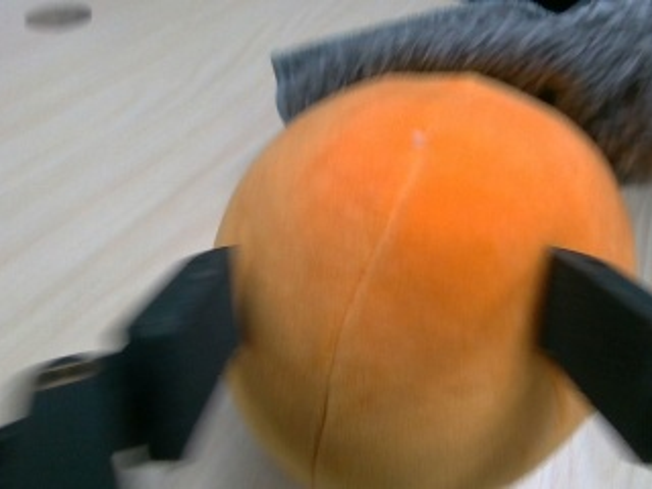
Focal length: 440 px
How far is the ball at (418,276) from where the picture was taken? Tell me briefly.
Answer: Roughly 82 millimetres from the viewpoint.
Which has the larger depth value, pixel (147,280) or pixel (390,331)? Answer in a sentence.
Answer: That's pixel (147,280).
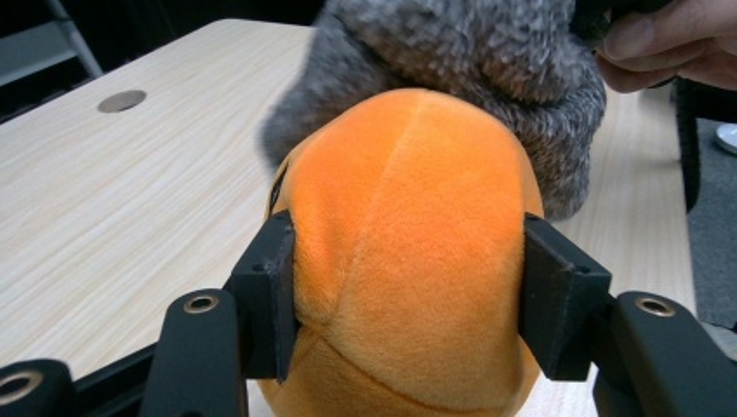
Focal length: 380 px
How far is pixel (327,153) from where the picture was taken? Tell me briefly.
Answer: Roughly 86 millimetres from the viewpoint.
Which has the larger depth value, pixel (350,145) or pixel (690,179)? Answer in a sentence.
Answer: That's pixel (690,179).
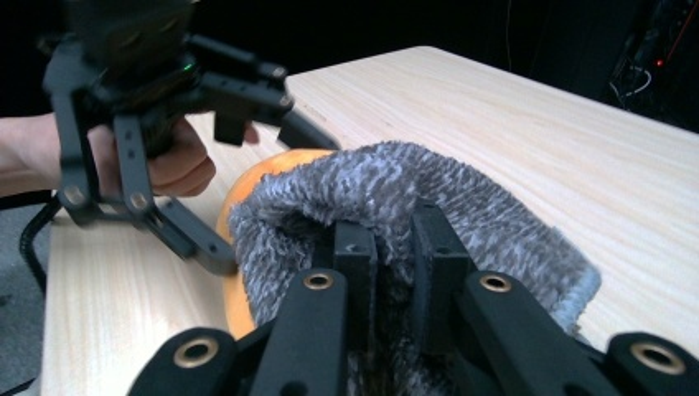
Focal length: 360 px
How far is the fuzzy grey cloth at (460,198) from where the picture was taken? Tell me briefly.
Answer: Roughly 108 millimetres from the viewpoint.
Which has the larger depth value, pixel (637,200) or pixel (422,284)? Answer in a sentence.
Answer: That's pixel (637,200).
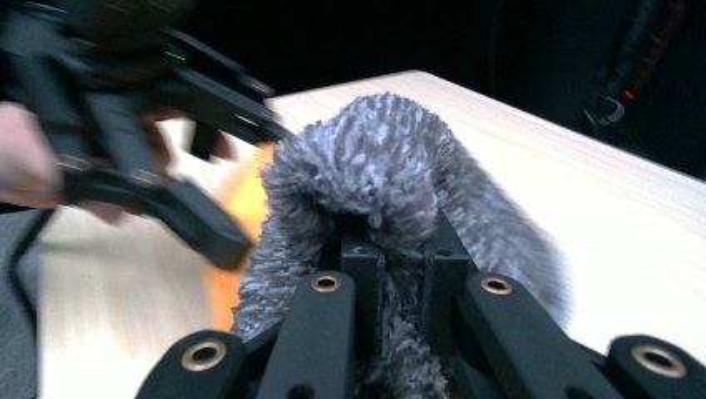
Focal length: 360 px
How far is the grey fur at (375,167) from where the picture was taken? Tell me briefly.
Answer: Roughly 80 millimetres from the viewpoint.
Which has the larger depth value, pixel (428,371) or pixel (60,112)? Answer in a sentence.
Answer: That's pixel (60,112).
